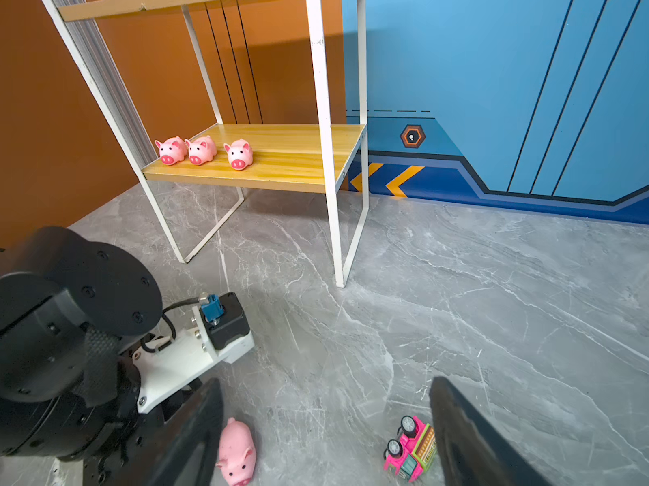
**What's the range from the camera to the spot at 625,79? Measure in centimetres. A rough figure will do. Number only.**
38

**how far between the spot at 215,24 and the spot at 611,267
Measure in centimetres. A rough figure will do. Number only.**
78

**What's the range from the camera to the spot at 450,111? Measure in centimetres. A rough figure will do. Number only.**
48

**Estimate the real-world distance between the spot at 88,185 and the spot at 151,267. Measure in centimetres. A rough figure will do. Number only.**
39

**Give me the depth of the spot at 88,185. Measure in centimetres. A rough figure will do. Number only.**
68

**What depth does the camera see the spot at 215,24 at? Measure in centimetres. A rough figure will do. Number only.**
54

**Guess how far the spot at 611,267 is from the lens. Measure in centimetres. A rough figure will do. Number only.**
39

